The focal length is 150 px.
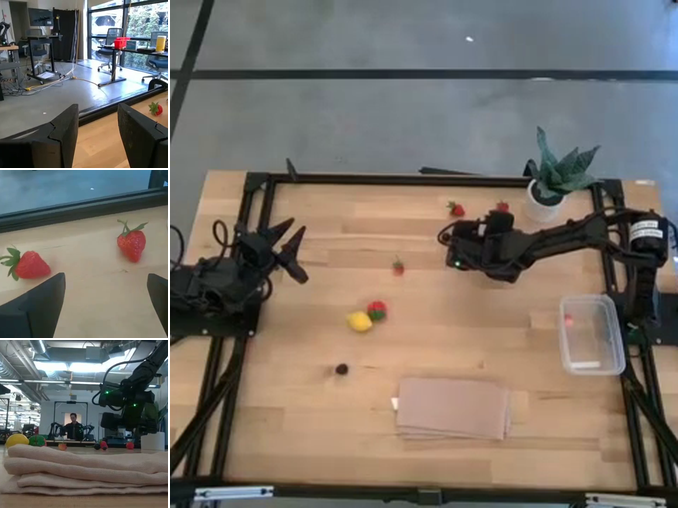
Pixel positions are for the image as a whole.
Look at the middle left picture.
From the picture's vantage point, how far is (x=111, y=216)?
0.740 ft

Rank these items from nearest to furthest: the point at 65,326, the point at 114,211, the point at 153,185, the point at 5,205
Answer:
the point at 65,326 → the point at 114,211 → the point at 153,185 → the point at 5,205

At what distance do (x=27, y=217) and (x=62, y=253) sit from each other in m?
0.083

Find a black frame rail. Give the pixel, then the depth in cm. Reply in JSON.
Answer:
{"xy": [63, 209], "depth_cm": 22.7}

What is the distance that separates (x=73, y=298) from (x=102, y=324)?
39mm

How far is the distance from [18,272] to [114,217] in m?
0.146

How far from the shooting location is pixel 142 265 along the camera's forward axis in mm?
170

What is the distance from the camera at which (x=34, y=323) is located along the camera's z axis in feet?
0.214

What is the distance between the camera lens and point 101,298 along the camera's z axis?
0.511 ft

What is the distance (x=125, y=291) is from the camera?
0.511 ft

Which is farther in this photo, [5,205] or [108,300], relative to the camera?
[5,205]

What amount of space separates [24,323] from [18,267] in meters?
0.125

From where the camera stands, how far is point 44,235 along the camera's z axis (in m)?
0.224

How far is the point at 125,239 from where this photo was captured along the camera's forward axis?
0.165m

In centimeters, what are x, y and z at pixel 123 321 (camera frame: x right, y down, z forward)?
(3.7, 6.2, 13.9)

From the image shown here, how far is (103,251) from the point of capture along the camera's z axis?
190 mm

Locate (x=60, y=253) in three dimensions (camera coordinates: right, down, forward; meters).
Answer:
(-0.030, 0.000, 0.200)

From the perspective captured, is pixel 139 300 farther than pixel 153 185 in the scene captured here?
No
